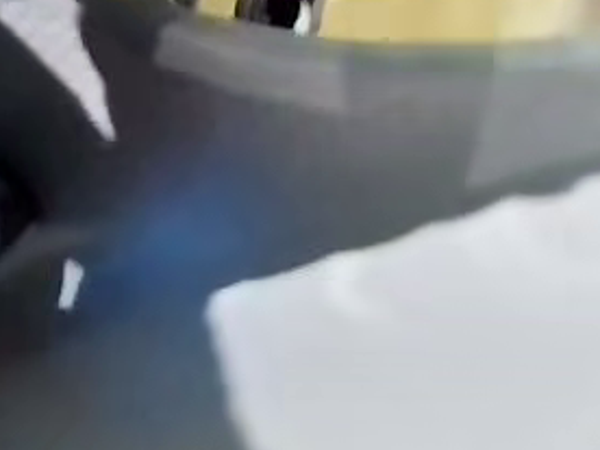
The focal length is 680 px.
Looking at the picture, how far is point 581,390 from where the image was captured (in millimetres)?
131

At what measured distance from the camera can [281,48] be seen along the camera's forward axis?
0.130m

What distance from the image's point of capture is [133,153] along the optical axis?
12.4 cm

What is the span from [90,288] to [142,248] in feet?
0.041

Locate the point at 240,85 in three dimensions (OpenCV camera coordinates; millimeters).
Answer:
(-11, -26, 129)

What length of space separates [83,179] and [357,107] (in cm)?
5.5

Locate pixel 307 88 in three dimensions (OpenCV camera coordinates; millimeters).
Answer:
(2, -26, 135)

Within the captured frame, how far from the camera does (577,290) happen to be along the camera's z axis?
0.464 ft

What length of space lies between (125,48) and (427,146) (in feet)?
0.210

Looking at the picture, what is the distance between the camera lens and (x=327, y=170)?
14.0cm

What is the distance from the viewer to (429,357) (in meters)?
0.131

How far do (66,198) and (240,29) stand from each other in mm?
46

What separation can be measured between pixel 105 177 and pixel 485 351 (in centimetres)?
7.1

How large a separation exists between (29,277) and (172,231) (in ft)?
0.097

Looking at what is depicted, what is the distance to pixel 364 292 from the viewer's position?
0.446ft

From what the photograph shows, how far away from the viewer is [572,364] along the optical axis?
0.436 feet

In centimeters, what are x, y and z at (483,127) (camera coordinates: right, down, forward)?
(3.5, -2.0, 15.1)

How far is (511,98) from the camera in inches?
6.02

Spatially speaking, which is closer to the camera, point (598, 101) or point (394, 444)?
point (394, 444)
